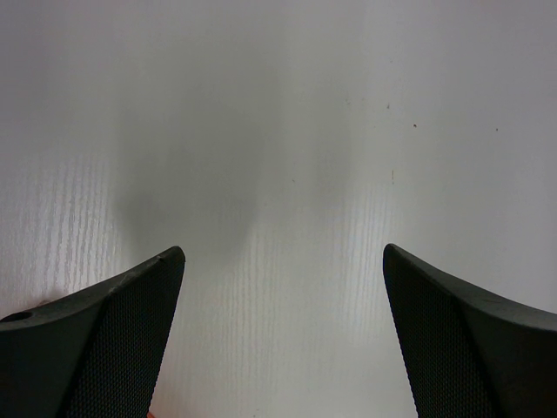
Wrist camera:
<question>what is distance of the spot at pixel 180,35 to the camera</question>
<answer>~20.5 centimetres</answer>
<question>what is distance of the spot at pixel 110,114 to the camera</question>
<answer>~19.5 centimetres</answer>
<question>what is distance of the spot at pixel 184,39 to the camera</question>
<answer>~20.6 centimetres</answer>
